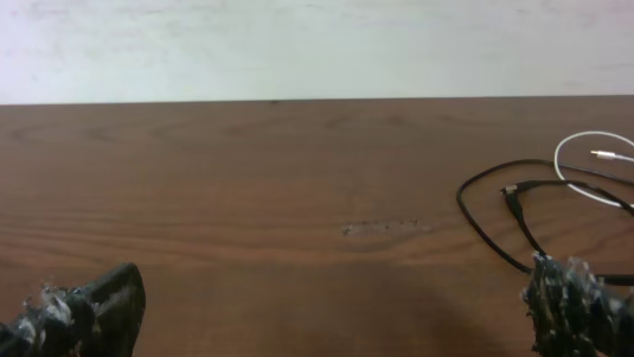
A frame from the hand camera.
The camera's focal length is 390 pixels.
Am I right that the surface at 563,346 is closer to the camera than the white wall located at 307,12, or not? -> Yes
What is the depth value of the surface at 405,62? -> Close to 575mm.
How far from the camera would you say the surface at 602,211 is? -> 366mm.
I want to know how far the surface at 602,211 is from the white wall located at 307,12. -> Just about 434mm.
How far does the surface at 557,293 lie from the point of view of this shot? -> Roughly 83mm from the viewpoint.
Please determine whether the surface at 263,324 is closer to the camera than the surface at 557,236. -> Yes
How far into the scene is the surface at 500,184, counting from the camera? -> Roughly 409mm from the viewpoint.
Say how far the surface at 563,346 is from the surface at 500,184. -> Around 358mm.
